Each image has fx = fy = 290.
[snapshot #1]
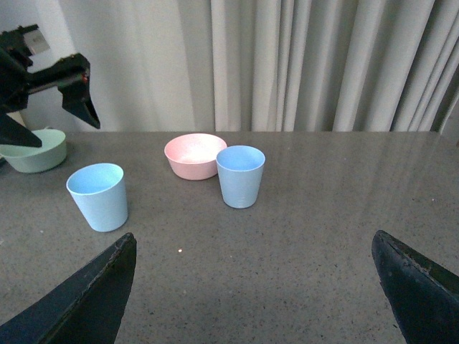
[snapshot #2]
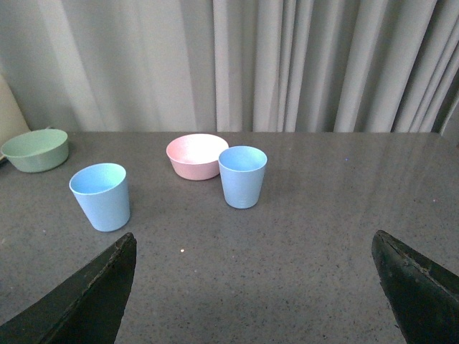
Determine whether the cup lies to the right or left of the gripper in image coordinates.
Left.
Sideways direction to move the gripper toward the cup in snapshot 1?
Left.
